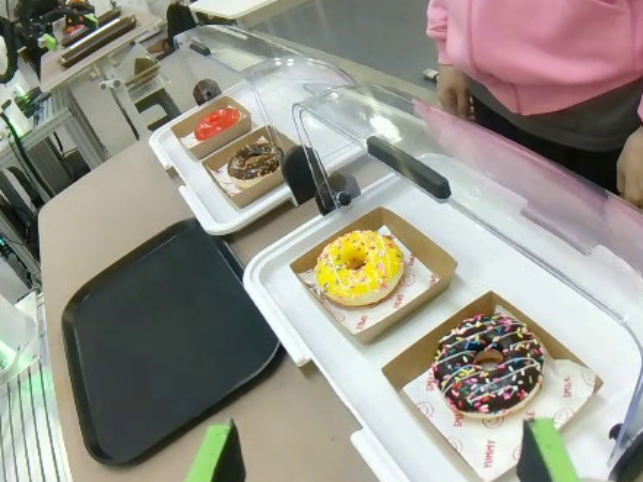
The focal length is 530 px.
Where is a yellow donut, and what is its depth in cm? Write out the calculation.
Position in the image: (361, 265)
Edges: (316, 268), (402, 268)
Apparent size = 402 - 316 = 86 px
Real size ≈ 9.2 cm
Depth = focal length · real size / apparent size = 530 · 9.2 / 86 = 56.7 cm
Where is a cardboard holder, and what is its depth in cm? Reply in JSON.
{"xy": [442, 265], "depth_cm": 53.7}
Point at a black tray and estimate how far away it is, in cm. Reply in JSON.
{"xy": [165, 335], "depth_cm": 61.1}
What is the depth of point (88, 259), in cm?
78.4
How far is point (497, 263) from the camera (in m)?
0.539
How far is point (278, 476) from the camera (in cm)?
44.3
